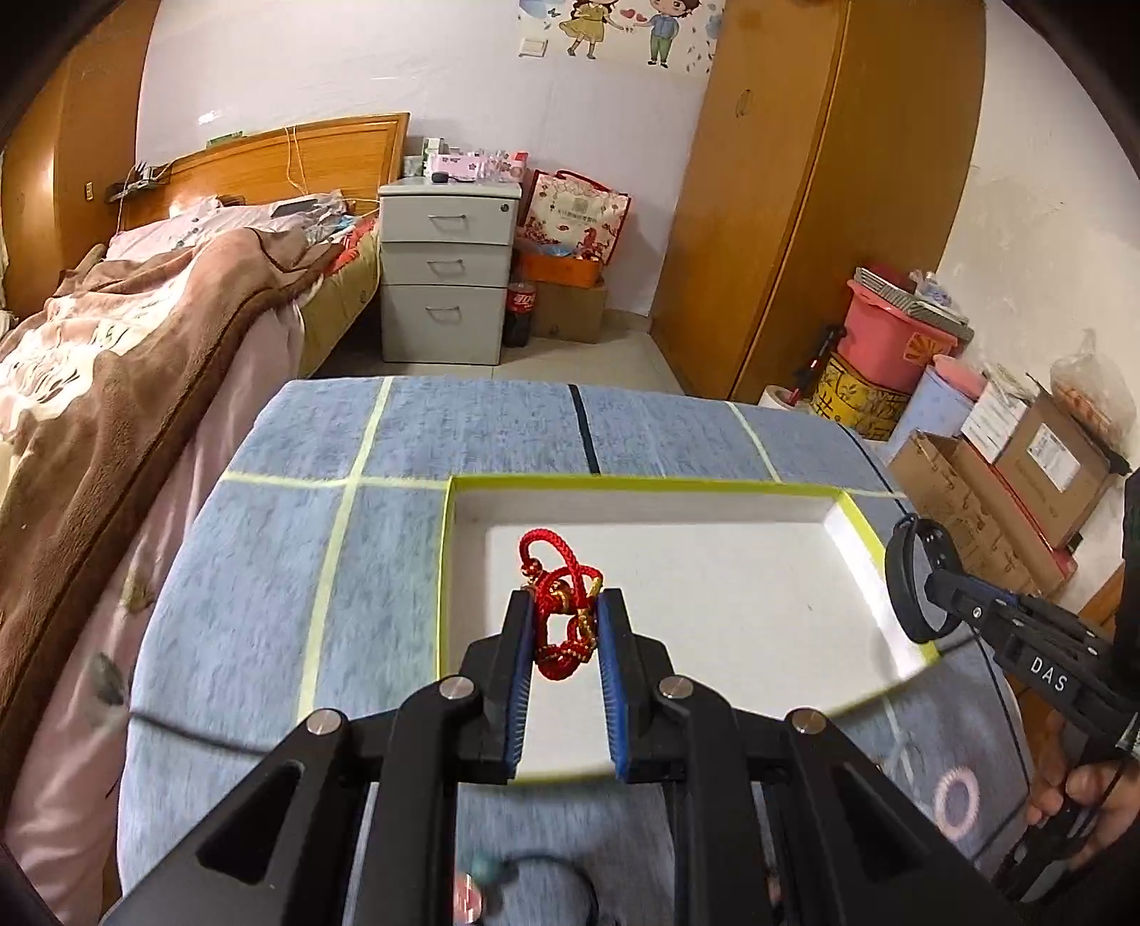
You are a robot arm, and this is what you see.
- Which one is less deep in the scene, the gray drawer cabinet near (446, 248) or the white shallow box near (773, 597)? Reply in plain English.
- the white shallow box
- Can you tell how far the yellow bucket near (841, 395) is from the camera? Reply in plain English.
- Somewhere near 92.9 cm.
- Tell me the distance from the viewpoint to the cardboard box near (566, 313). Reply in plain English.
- Estimated at 148.7 cm.
